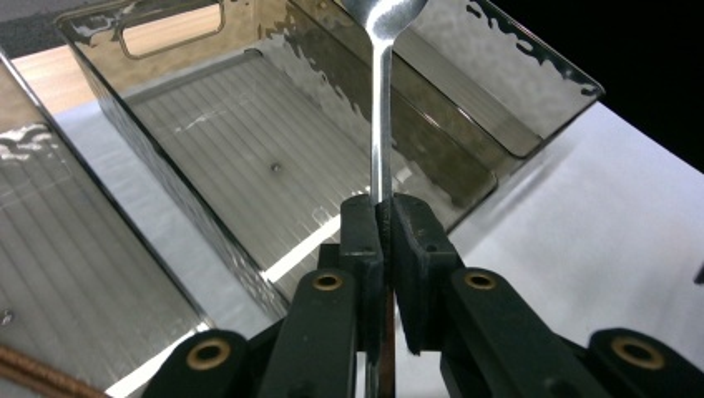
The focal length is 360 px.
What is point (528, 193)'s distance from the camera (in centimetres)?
33.5

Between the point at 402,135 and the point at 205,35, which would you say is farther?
the point at 205,35

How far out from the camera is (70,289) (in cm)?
21.4

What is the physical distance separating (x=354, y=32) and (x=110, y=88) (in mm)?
175

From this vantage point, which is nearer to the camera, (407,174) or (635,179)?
(407,174)

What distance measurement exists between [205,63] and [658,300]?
0.45m

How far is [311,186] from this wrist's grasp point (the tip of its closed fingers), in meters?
0.18

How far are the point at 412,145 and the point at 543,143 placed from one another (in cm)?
9.5

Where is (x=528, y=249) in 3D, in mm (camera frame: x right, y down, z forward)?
(149, 43, 302)

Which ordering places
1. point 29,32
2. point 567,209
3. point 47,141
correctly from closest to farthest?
point 47,141, point 567,209, point 29,32

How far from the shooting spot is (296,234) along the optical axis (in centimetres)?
26.5

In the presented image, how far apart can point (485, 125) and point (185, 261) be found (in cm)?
30.5

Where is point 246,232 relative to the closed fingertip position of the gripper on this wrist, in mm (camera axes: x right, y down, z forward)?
(-85, 17, 145)

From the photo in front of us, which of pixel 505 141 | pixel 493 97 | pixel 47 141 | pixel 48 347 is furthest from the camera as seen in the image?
pixel 493 97

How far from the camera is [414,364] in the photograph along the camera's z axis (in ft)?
0.77

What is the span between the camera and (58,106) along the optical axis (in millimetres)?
277

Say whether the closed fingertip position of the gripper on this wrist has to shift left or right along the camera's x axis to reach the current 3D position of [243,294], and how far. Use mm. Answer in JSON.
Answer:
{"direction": "left", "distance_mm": 81}

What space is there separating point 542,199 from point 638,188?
125 millimetres

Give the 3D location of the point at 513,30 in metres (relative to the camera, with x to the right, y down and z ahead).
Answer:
(0.155, -0.162, 0.343)

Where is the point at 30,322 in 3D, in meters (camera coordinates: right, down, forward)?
(-0.182, 0.070, 0.202)

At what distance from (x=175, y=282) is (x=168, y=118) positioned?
0.14 metres

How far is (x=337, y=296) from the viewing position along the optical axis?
0.212 feet

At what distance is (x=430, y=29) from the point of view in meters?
0.41

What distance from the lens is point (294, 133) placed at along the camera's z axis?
0.31 meters

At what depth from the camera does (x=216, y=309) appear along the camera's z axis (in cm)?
22.7

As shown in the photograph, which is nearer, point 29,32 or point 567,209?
point 567,209

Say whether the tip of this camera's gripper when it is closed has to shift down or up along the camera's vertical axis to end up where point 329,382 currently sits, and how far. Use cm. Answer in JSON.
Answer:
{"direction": "down", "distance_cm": 1.7}
